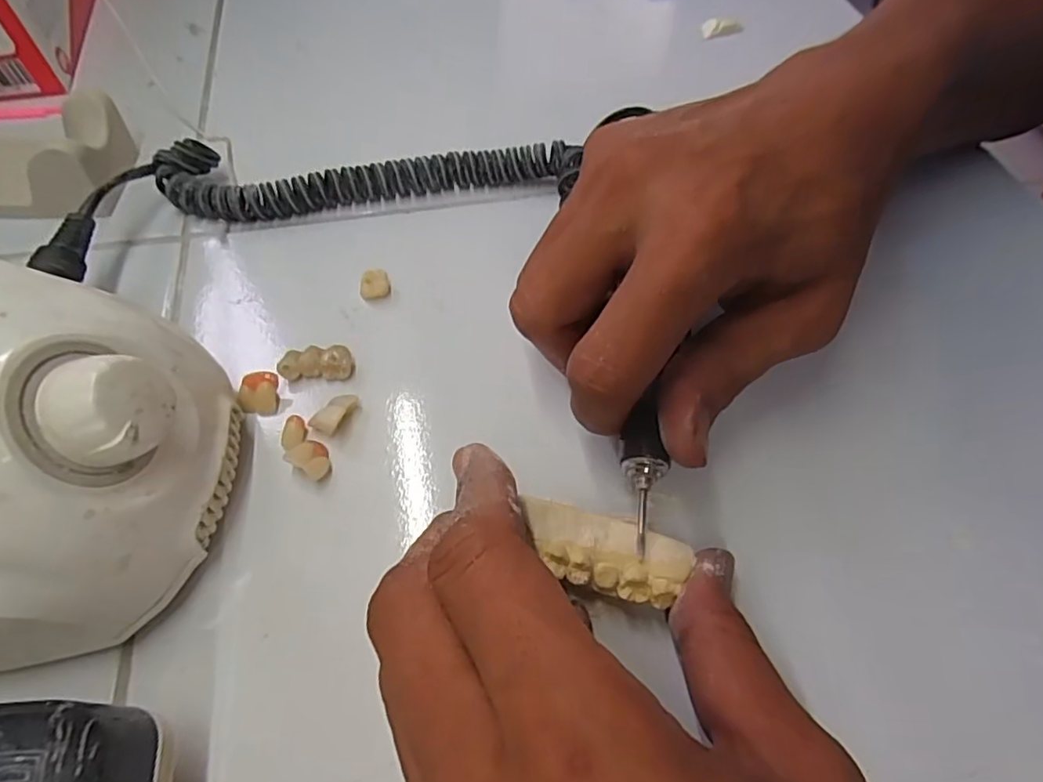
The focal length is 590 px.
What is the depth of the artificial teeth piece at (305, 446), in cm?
20.7
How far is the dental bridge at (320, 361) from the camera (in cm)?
22.6
